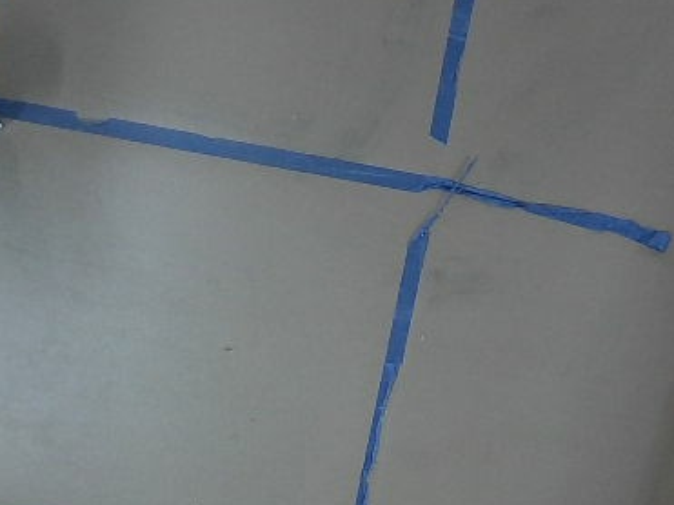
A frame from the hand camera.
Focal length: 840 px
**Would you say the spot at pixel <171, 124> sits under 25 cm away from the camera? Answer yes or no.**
No.

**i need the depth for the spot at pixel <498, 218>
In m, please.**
0.454 m.

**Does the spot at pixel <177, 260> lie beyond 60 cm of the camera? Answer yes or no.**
No.

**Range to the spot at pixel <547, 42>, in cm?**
44.0 cm.

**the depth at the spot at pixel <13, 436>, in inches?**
18.9 in.

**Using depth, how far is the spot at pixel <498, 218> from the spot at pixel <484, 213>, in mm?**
8 mm.

